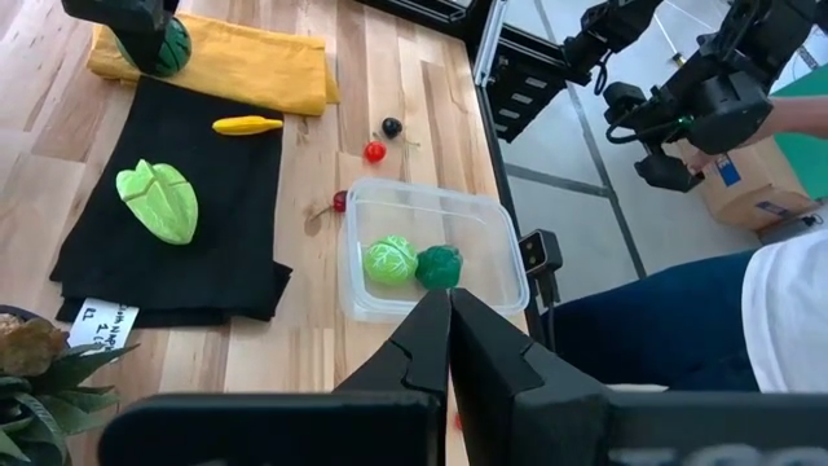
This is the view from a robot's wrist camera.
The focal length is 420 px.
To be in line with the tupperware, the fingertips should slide 0.07 m right.
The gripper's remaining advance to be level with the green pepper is 0.28 m.
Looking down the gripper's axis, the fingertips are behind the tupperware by 0.32 m.
